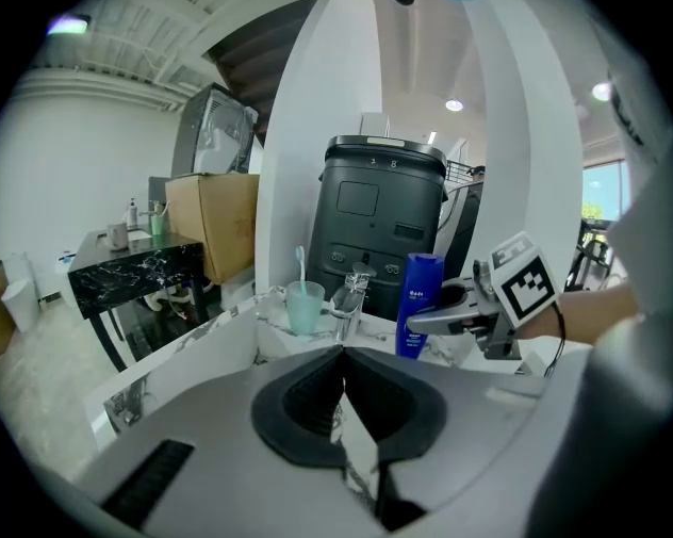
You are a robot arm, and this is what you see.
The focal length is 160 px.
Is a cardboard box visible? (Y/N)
Y
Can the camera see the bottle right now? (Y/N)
Y
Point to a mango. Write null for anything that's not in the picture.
null
